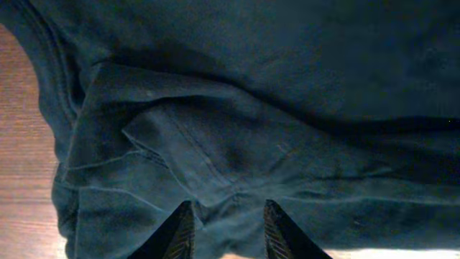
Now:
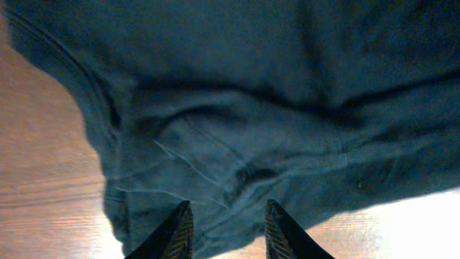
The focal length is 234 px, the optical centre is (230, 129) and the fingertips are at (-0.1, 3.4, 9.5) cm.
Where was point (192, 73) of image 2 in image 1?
[183, 55]
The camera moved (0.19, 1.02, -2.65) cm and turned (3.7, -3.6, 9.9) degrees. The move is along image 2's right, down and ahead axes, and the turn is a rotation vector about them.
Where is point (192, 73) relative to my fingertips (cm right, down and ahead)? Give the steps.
Match in image 1: (183, 55)
Lens distortion: small
With the camera's turn undone = (183, 55) rotated by (-3.7, 3.6, -9.9) degrees = (188, 80)
Disparity in y = 80 - 73 = 7 px, too small to triangulate
Depth by eye ~ 15.1 cm
Right of the camera = (x - centre x) * depth / focal length = (192 - 230) * 15.1 / 234 = -2.5 cm
Down from the camera = (y - centre y) * depth / focal length = (73 - 129) * 15.1 / 234 = -3.6 cm
Offset = (right, down, depth) - fingertips = (-2.5, -3.6, 15.1) - (-0.1, 3.4, 9.5) = (-2.4, -7.0, 5.6) cm
Is that point where the fingertips would close? no
